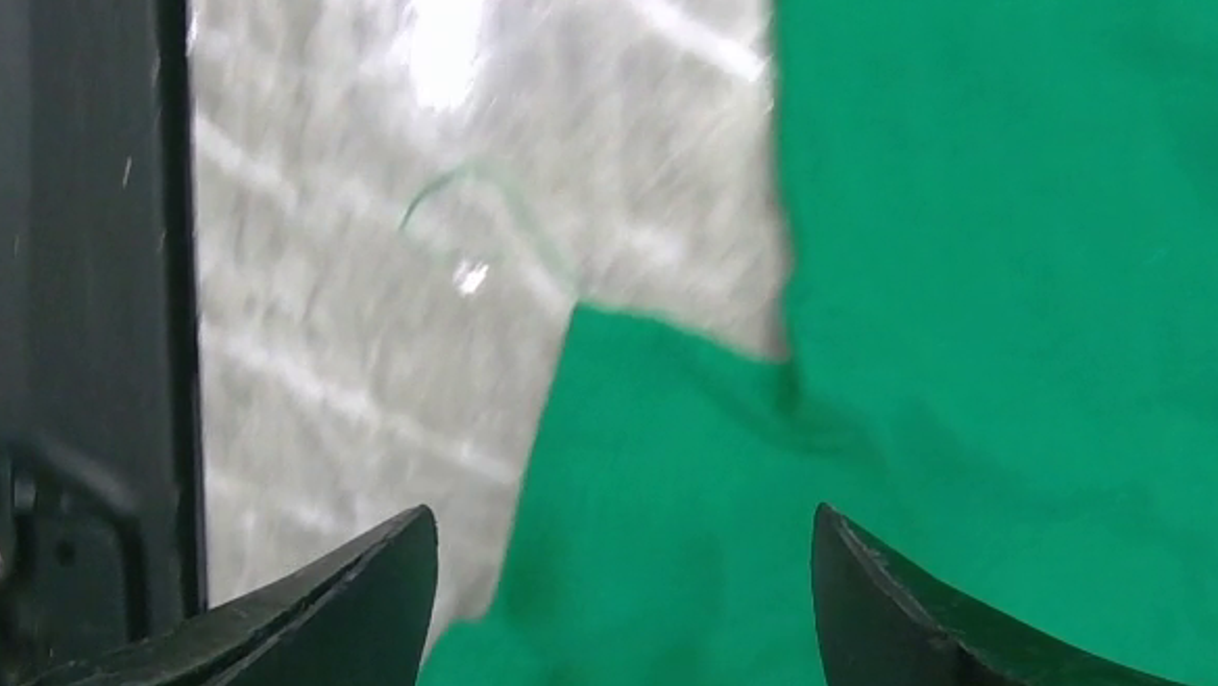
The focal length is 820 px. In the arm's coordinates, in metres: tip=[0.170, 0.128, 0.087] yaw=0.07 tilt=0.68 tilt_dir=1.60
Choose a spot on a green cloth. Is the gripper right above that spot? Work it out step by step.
Green cloth: pixel (1037, 384)
Going straight down, the gripper lands at: (624, 437)
Gap right in the picture ≈ 0.114 m
Gap up in the picture ≈ 0.014 m
Picture right, in the arm's axes = (cos(yaw), sin(yaw)) = (cos(0.07), sin(0.07)) = (0.998, 0.070)
Picture up, in the arm's axes = (-sin(yaw), cos(yaw)) = (-0.070, 0.998)
Move = gap right × picture right + gap up × picture up = 0.114 × (0.998, 0.070) + 0.014 × (-0.070, 0.998) = (0.113, 0.022) m
Goal = tip + move = (0.170, 0.128) + (0.113, 0.022) = (0.283, 0.150) m
Distance to move = √(0.113² + 0.022²) = 0.115 m
Lined up (within 0.02 m)? 0.115 ≥ 0.02, so no
